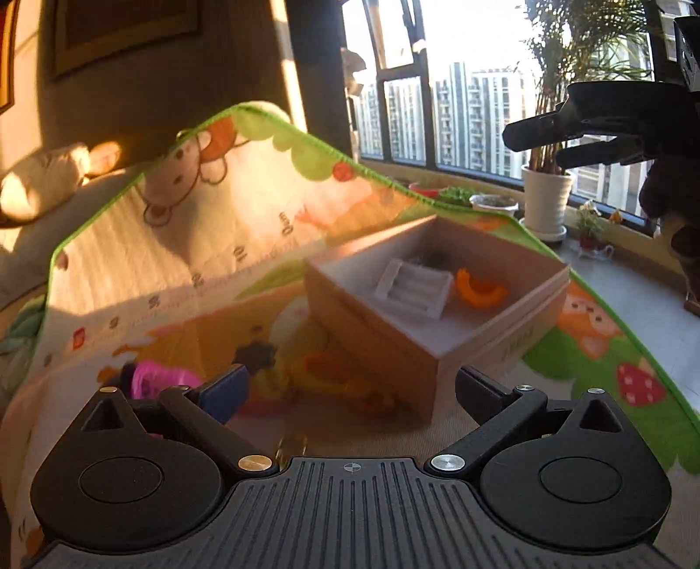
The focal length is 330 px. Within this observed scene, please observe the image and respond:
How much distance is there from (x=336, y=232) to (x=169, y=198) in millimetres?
340

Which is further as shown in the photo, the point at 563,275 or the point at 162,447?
the point at 563,275

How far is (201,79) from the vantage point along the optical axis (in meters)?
1.030

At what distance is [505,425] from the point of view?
0.237 feet

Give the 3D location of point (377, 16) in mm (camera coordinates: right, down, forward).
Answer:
(273, -2763, 2453)

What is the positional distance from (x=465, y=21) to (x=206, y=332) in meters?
2.801

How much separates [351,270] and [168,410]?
29.1 centimetres

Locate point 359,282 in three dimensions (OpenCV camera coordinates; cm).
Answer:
(1.0, -0.8, 36.7)

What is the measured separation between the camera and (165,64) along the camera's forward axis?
0.930 meters

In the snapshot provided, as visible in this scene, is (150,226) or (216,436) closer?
(216,436)

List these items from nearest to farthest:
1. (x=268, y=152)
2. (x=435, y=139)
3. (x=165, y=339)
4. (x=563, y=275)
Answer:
(x=563, y=275) → (x=165, y=339) → (x=268, y=152) → (x=435, y=139)

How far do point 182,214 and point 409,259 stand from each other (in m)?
0.439

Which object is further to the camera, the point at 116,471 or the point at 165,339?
the point at 165,339

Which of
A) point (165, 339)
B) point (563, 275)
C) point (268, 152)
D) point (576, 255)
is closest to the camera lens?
point (563, 275)

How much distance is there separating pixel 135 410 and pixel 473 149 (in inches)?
112.08

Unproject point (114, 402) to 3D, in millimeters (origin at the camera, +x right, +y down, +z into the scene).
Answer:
(-69, 33, 73)

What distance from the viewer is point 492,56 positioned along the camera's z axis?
71.50 inches

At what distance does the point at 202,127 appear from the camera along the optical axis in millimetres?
514

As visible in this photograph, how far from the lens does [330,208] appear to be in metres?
0.621

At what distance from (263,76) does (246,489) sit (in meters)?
1.076

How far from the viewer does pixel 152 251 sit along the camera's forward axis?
573mm

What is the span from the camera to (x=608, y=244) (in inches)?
56.70

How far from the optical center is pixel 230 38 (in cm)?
85.4
